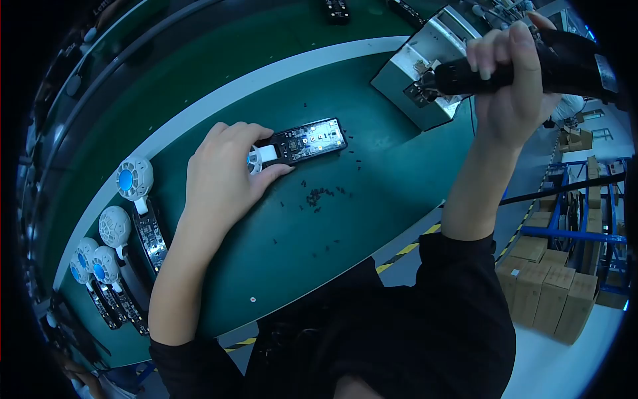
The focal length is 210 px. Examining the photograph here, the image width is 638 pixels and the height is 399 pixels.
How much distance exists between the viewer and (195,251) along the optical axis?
15.7cm

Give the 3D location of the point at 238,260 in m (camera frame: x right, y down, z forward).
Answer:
(-0.127, 0.076, 0.257)

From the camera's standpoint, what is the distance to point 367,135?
291 mm

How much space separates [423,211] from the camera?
31.7 centimetres

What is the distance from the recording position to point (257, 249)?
26.5 centimetres

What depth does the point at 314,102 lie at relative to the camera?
0.893 feet

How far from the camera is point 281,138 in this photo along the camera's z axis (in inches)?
9.48

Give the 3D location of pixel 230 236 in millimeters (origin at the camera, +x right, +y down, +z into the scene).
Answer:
(-137, 42, 255)

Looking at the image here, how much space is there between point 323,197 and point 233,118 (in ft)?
0.583

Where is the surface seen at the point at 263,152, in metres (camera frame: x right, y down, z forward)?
(-0.080, -0.064, 0.234)

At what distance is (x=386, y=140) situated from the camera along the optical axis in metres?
0.300

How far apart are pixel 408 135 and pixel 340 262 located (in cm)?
23.1

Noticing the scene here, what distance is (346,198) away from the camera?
0.289 meters

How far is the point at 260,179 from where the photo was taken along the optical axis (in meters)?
0.207

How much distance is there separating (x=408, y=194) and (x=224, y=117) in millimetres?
306
